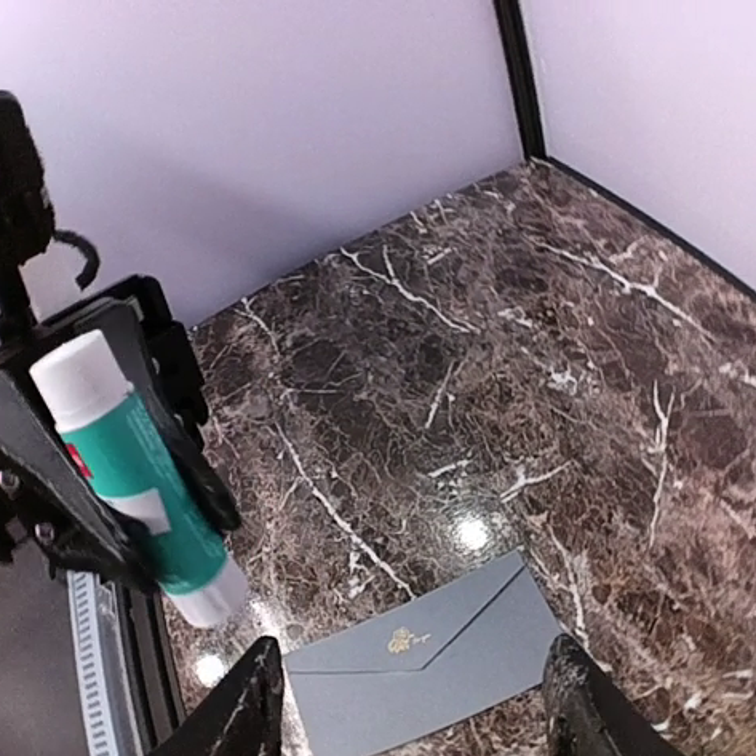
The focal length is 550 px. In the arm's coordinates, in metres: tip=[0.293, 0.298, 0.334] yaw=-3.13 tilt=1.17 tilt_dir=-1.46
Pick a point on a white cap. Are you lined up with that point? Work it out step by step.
White cap: pixel (80, 379)
Where the gripper would land if lowered straight down: (518, 743)
Gap right in the image ≈ -0.057 m
Gap up in the image ≈ 0.041 m
Image right, in the arm's axes = (cos(yaw), sin(yaw)) = (cos(-3.13), sin(-3.13)) = (-1.000, -0.012)
Image up, in the arm's axes = (-sin(yaw), cos(yaw)) = (0.012, -1.000)
Move = gap right × image right + gap up × image up = -0.057 × (-1.000, -0.012) + 0.041 × (0.012, -1.000) = (0.057, -0.040) m
New position = tip + move = (0.293, 0.298) + (0.057, -0.040) = (0.350, 0.258) m
Length of the move = √(0.057² + (-0.040)²) = 0.070 m
Lined up (within 0.02 m)? 0.070 ≥ 0.02, so no
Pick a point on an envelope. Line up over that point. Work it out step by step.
Envelope: pixel (421, 667)
Where the gripper would land if lowered straight down: (518, 743)
Gap right in the image ≈ -0.072 m
Gap up in the image ≈ 0.066 m
Image right, in the arm's axes = (cos(yaw), sin(yaw)) = (cos(-3.13), sin(-3.13)) = (-1.000, -0.012)
Image up, in the arm's axes = (-sin(yaw), cos(yaw)) = (0.012, -1.000)
Move = gap right × image right + gap up × image up = -0.072 × (-1.000, -0.012) + 0.066 × (0.012, -1.000) = (0.073, -0.065) m
New position = tip + move = (0.293, 0.298) + (0.073, -0.065) = (0.366, 0.233) m
Length of the move = √(0.073² + (-0.065)²) = 0.098 m
Lined up to begin with (within 0.02 m)? 0.098 ≥ 0.02, so no
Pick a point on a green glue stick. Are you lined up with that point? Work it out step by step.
Green glue stick: pixel (109, 432)
Where the gripper would land if lowered straight down: (518, 743)
Gap right in the image ≈ -0.055 m
Gap up in the image ≈ 0.036 m
Image right, in the arm's axes = (cos(yaw), sin(yaw)) = (cos(-3.13), sin(-3.13)) = (-1.000, -0.012)
Image up, in the arm's axes = (-sin(yaw), cos(yaw)) = (0.012, -1.000)
Move = gap right × image right + gap up × image up = -0.055 × (-1.000, -0.012) + 0.036 × (0.012, -1.000) = (0.055, -0.035) m
New position = tip + move = (0.293, 0.298) + (0.055, -0.035) = (0.348, 0.263) m
Length of the move = √(0.055² + (-0.035)²) = 0.065 m
Lined up (within 0.02 m)? 0.065 ≥ 0.02, so no
